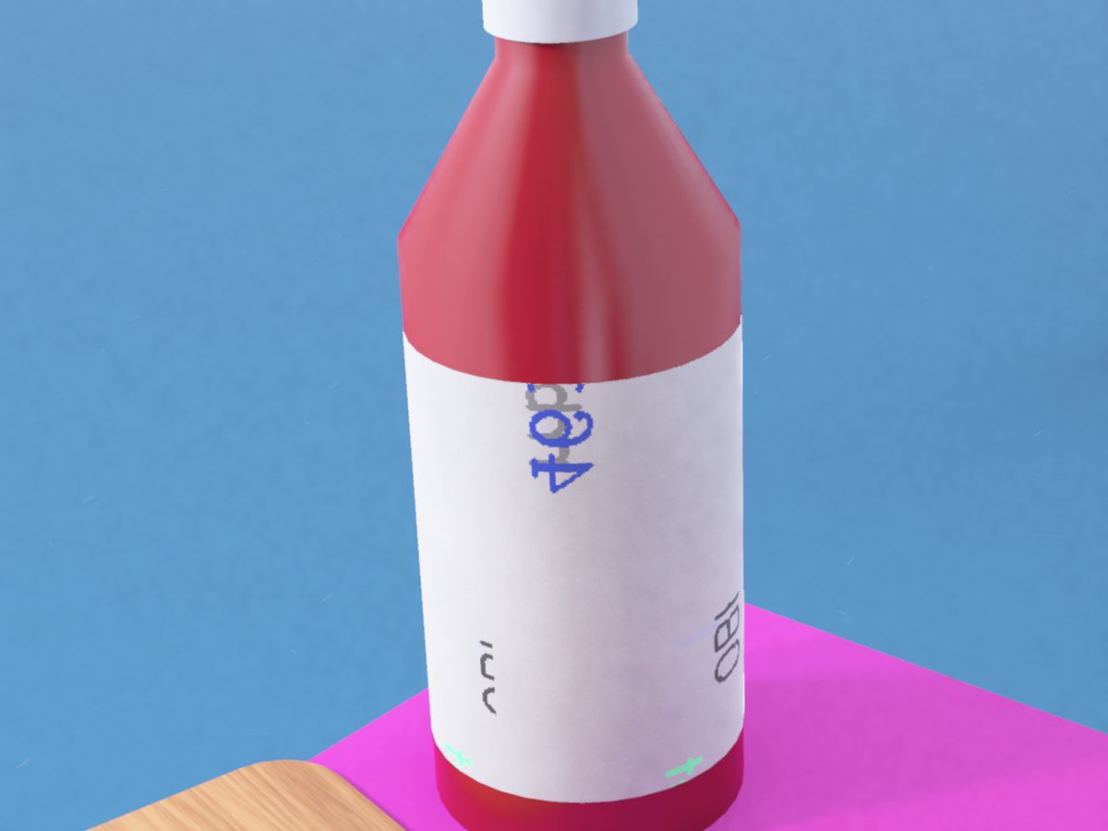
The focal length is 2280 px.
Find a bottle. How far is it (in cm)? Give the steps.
Position in the image: (577, 443)
Edge pixels: (409, 416), (742, 414)
Size in the image = sqrt((742 - 409)**2 + (416 - 414)**2) = 333 px
True size ~ 6.8 cm
Depth = focal length * true size / size in the image = 2280 * 6.8 / 333 = 46.6 cm
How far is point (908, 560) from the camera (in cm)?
206.6
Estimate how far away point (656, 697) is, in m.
0.47
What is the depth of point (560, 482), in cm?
44.6
